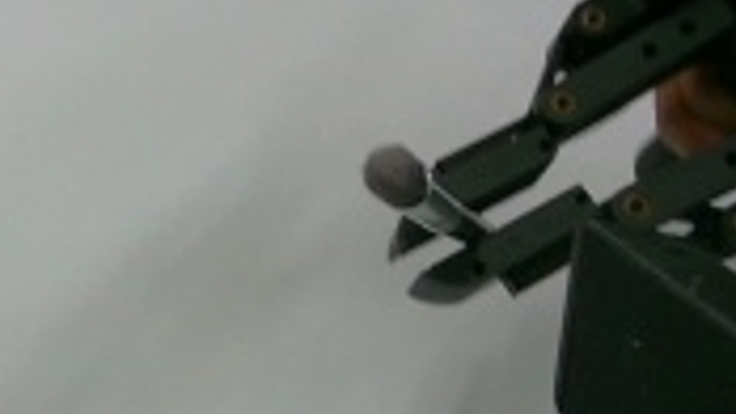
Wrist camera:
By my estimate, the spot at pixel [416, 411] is 29.6 cm from the camera.
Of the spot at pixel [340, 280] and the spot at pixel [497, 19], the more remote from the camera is the spot at pixel [497, 19].
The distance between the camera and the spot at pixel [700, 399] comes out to 8.3 cm.
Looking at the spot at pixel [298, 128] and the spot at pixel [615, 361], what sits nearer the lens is the spot at pixel [615, 361].
